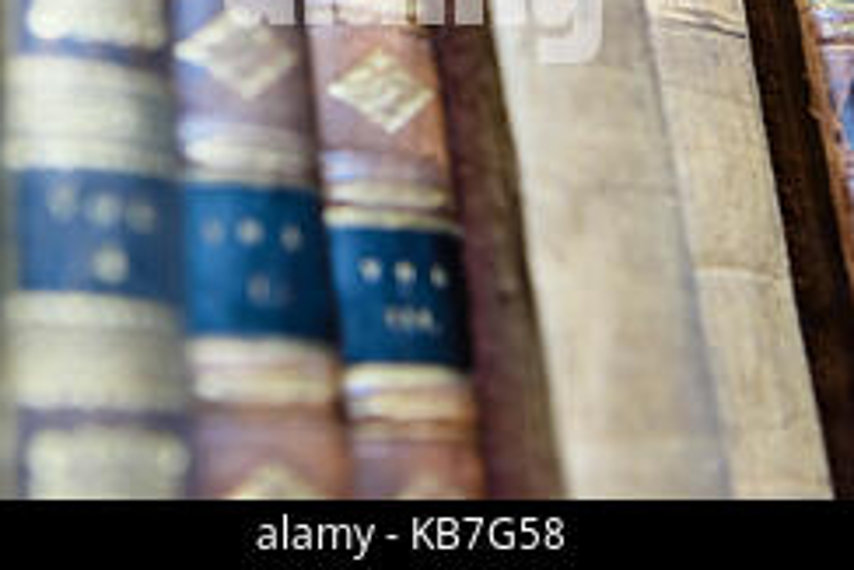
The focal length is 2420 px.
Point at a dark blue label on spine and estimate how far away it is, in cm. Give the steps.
Location: (99, 232)
Edge pixels: (15, 215), (180, 253)
Span in the image = √((180 - 15)² + (253 - 215)²) = 169 px
True span ≈ 3.1 cm
Distance = focal length · true span / span in the image = 2420 · 3.1 / 169 = 44.4 cm
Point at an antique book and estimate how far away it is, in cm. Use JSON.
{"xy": [85, 26], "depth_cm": 45.6}
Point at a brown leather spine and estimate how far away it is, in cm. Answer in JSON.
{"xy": [243, 71], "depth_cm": 47.9}
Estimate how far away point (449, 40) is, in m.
0.514
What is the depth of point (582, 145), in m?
0.489
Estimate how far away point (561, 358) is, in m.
0.465
